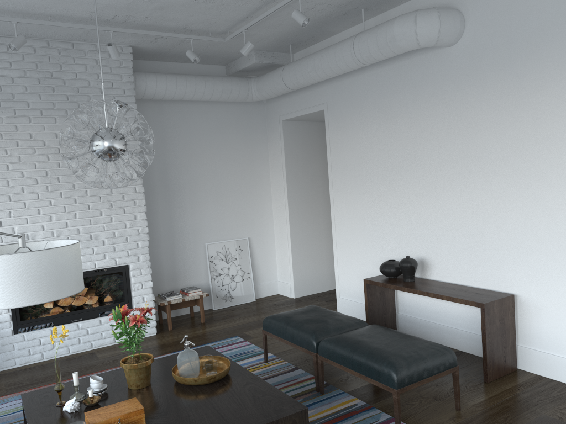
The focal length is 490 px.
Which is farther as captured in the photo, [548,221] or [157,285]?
[157,285]

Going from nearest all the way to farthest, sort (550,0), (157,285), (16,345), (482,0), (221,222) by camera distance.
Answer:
(550,0), (482,0), (16,345), (157,285), (221,222)

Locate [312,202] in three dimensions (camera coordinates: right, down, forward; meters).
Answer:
(0.42, -0.14, 6.90)

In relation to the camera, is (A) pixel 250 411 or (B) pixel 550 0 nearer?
(A) pixel 250 411

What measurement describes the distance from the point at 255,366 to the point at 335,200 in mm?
2248

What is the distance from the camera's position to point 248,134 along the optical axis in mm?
6786

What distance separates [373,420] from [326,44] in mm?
4080

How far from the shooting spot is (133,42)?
5224mm

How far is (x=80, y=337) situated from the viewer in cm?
513

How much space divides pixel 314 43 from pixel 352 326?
345 cm

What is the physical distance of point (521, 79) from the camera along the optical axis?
371 cm

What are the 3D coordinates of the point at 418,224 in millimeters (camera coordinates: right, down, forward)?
(1304, 120, 4728)

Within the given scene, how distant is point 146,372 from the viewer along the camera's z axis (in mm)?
3112

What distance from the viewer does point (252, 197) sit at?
6.84 m

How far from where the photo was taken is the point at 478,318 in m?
4.24

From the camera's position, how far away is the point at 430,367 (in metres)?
3.18

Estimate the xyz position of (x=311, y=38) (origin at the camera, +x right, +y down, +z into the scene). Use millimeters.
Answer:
(323, -1971, 5558)

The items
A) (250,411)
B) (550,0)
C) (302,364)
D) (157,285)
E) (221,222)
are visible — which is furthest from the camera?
(221,222)

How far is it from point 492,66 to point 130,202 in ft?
12.4

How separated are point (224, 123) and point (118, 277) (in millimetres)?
2491

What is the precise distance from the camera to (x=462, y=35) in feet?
13.5

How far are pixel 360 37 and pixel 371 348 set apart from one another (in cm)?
282

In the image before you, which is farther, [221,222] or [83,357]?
[221,222]
